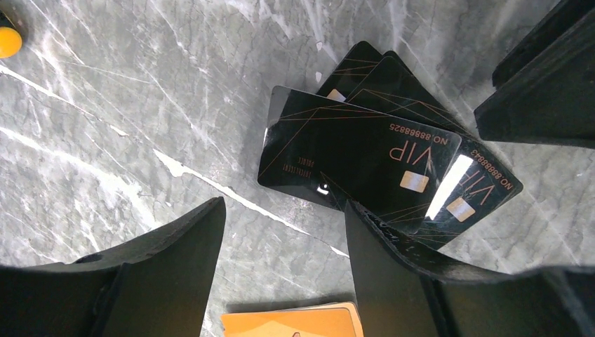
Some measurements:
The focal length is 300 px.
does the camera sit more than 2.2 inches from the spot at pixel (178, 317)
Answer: Yes.
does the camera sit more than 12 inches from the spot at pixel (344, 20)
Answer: No.
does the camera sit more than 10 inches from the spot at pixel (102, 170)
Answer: No.
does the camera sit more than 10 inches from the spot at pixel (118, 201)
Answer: No.
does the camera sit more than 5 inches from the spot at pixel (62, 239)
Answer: Yes.
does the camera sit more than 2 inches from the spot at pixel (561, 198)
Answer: Yes.
